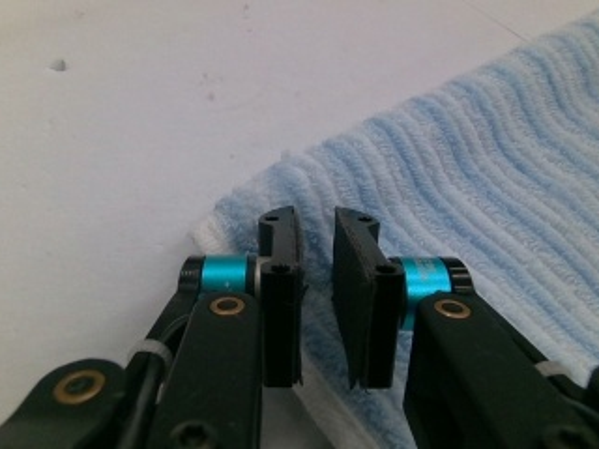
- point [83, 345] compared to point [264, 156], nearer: point [83, 345]
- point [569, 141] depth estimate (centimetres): 15.2
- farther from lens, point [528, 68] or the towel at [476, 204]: point [528, 68]
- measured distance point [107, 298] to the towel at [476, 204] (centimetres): 10.6
